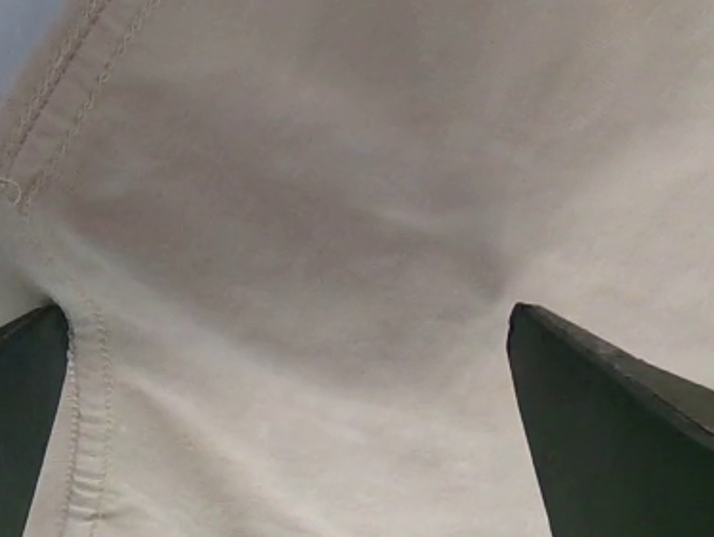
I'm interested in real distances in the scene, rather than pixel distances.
Input: Let me check the distance from the point at (62, 329) to the point at (140, 341). Reply in plain English.
Output: Going straight from the point at (62, 329) to the point at (140, 341) covers 17 mm.
Input: What's the spatial distance between the point at (434, 530) and the point at (136, 228)? Reply in plain English.
Output: A straight line from the point at (434, 530) to the point at (136, 228) would be 122 mm long.
Input: Give the depth of the point at (62, 329) relative to the camera. Reply in plain English.
Output: The camera sees the point at (62, 329) at a depth of 143 mm.
Input: I'd like to know which is nearer the camera: the point at (140, 341) or the point at (434, 530). Reply in plain English.
Output: Weighing the point at (140, 341) against the point at (434, 530) for camera distance, the nearer is the point at (140, 341).
